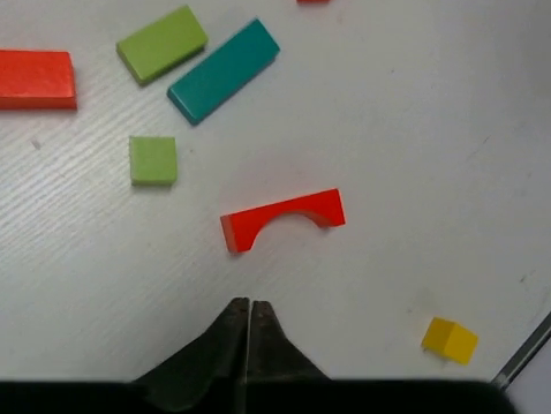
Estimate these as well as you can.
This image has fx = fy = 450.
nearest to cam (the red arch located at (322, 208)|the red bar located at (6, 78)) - the red bar
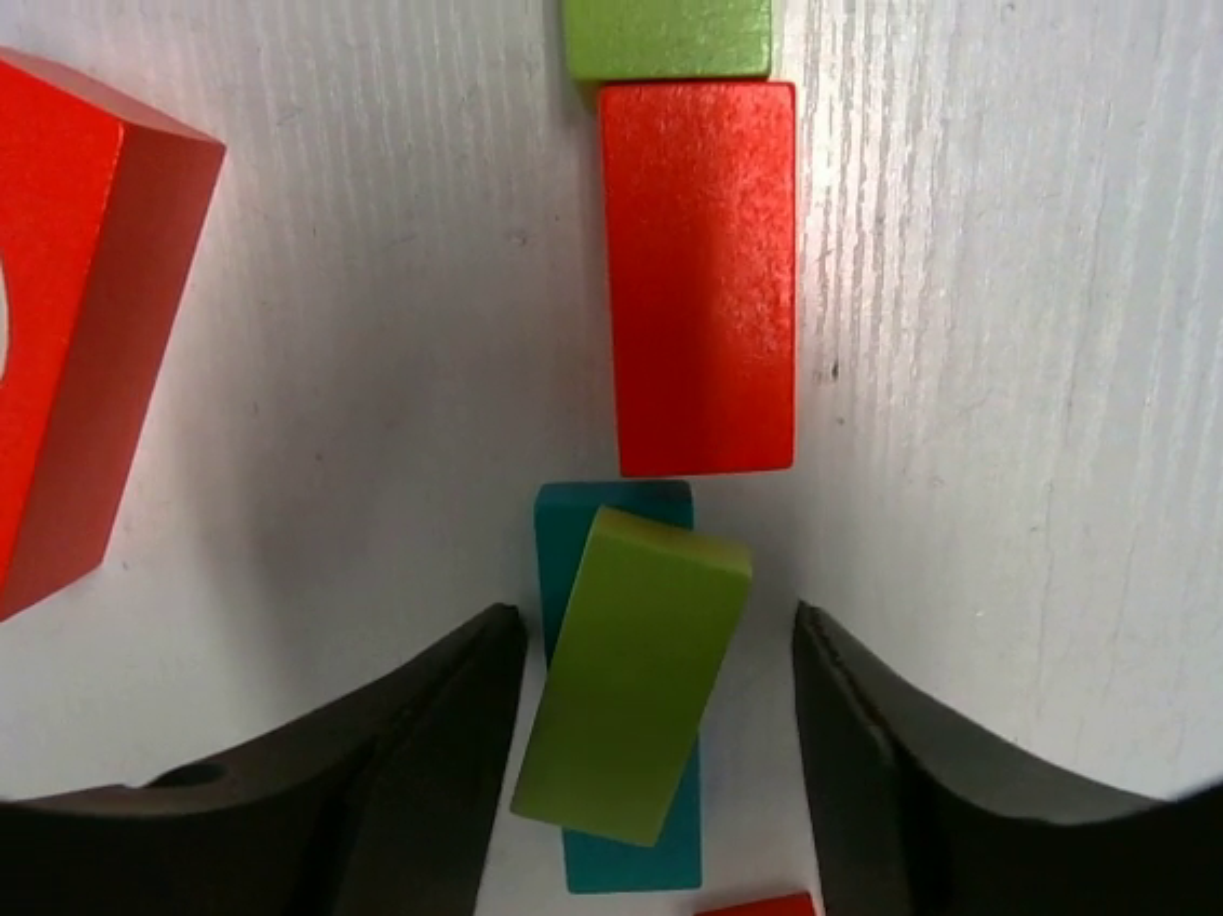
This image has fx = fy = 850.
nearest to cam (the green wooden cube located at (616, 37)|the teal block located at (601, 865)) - the green wooden cube
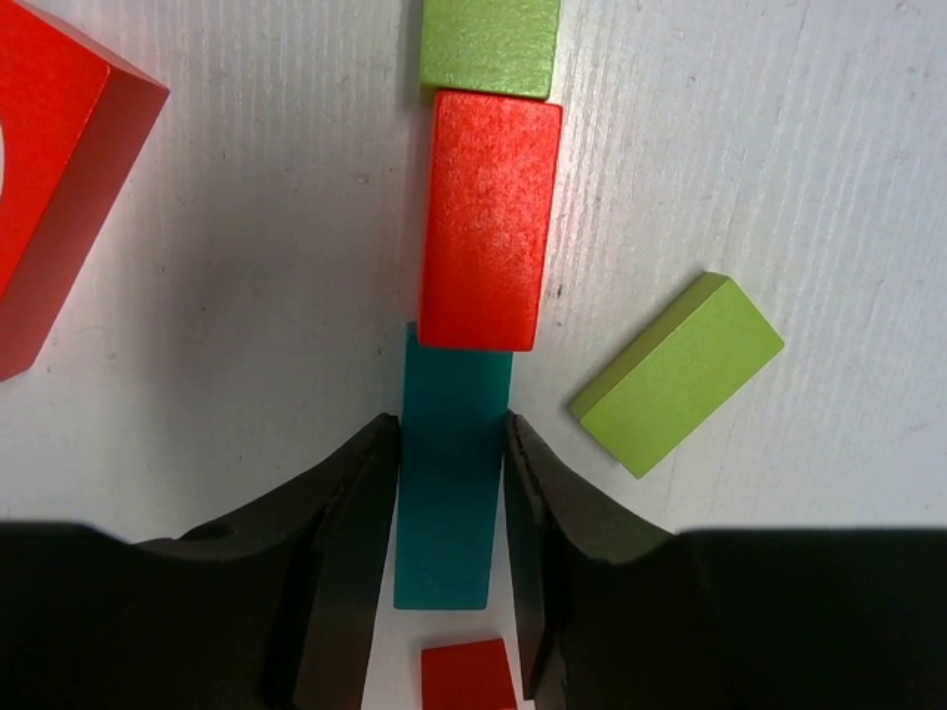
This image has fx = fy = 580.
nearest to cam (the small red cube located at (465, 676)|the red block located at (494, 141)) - the red block
